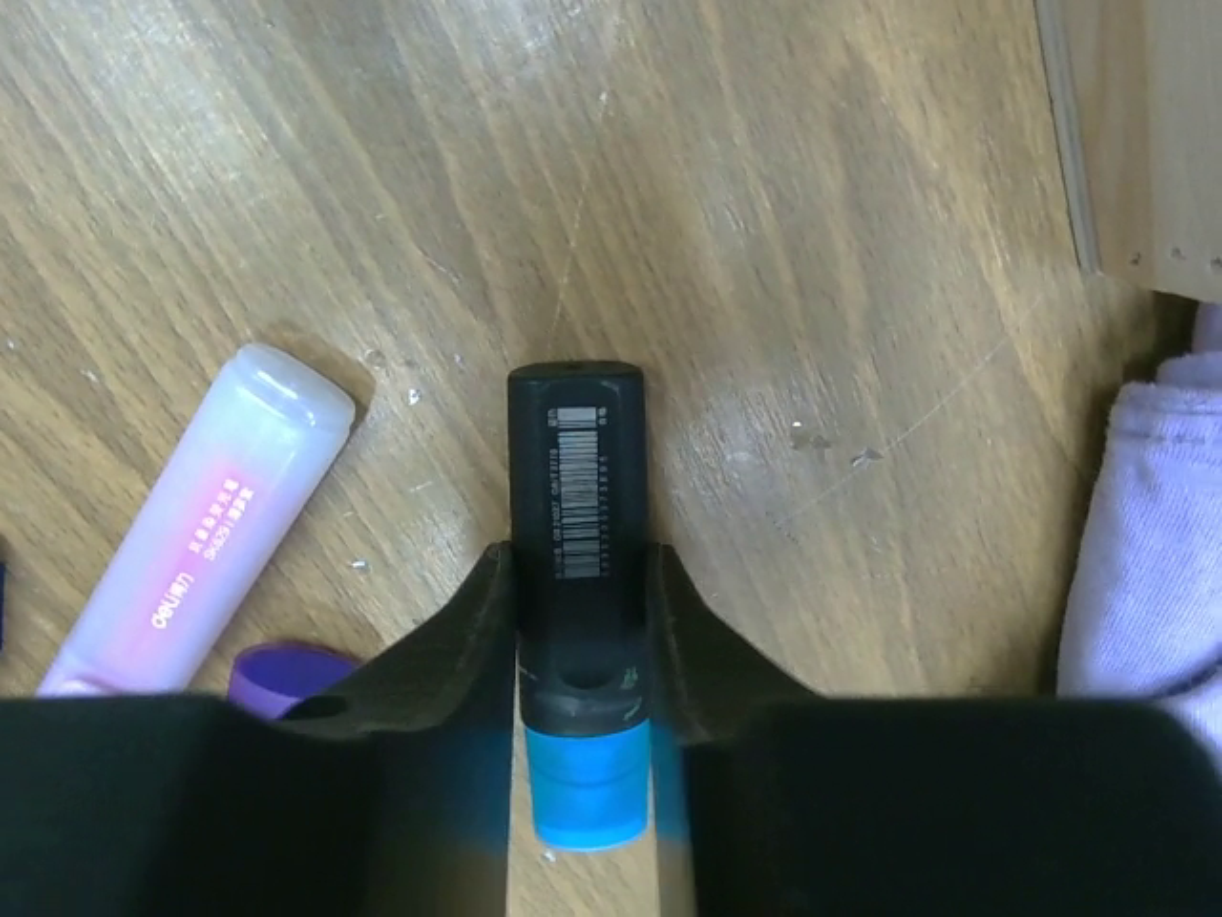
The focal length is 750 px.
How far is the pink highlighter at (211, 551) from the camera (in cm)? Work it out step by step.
Actual span ≈ 2.3 cm
Edge pixels: (140, 511), (256, 577)
Apparent span = √((256 − 140)² + (577 − 511)²) = 133 px
Depth = focal length × actual span / apparent span = 750 × 2.3 / 133 = 13.0 cm
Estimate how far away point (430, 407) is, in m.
0.14
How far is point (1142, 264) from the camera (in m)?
0.12
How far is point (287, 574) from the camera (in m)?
0.15
